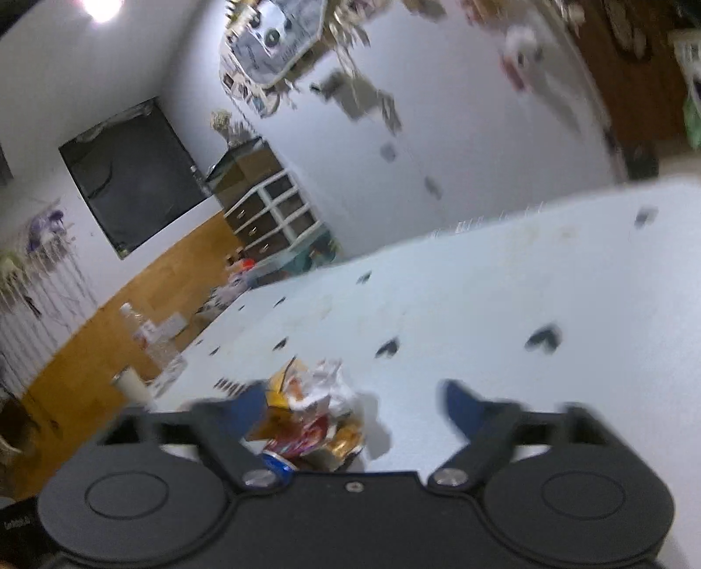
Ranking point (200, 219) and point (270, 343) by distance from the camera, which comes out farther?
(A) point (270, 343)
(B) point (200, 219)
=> B
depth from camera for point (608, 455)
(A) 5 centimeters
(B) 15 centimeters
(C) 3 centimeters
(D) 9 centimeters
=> A
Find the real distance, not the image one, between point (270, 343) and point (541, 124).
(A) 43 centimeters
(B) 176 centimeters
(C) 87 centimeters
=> C
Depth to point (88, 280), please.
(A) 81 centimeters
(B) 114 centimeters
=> B
